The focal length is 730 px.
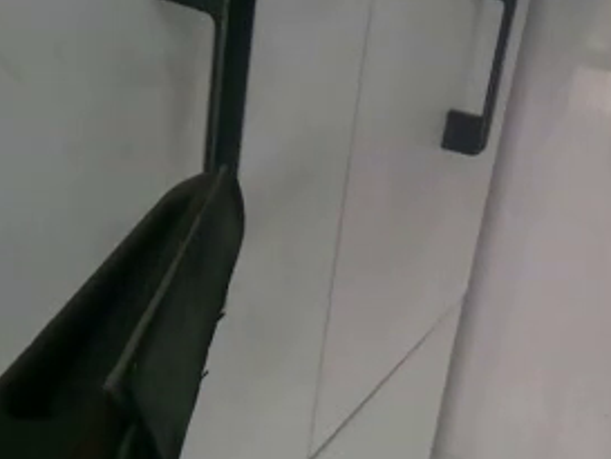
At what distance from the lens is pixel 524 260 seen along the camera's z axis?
1.857ft

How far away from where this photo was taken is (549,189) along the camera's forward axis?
54.0 centimetres

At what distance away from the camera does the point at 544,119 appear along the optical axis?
0.53 m

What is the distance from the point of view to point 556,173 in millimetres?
534

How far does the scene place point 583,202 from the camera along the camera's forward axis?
1.732ft

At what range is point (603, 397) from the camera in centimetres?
55.8

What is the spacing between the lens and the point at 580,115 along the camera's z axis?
513 millimetres

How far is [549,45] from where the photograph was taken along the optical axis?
0.51 m

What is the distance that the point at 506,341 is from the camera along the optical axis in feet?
1.94
